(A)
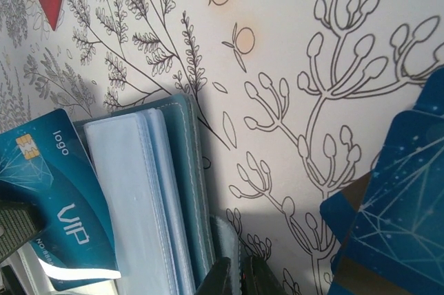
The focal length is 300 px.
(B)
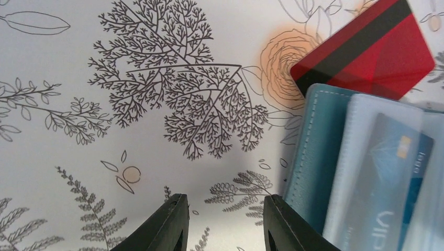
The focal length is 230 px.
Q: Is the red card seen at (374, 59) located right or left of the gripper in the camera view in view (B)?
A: Right
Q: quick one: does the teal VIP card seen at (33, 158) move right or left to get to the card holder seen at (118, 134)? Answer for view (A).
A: Right
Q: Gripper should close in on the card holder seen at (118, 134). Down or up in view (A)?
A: Up
